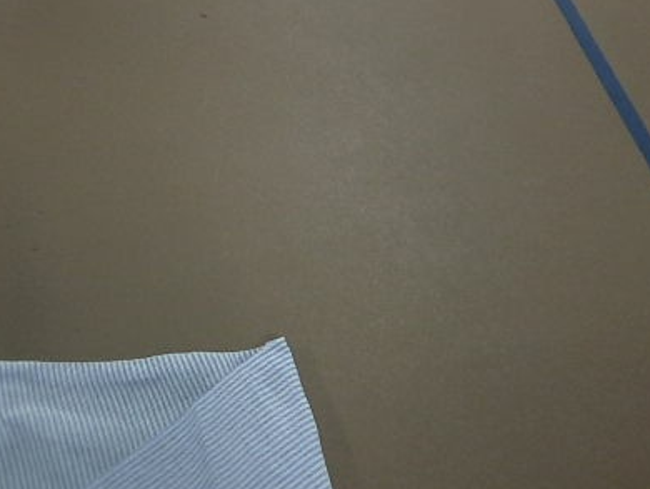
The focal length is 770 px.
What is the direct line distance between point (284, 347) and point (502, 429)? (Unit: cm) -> 10.2 cm
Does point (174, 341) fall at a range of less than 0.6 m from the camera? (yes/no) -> yes
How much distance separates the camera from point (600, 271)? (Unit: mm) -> 387 mm
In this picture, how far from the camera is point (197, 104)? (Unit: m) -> 0.429 m
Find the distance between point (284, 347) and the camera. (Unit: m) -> 0.358 m
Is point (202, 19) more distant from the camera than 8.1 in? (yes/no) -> yes
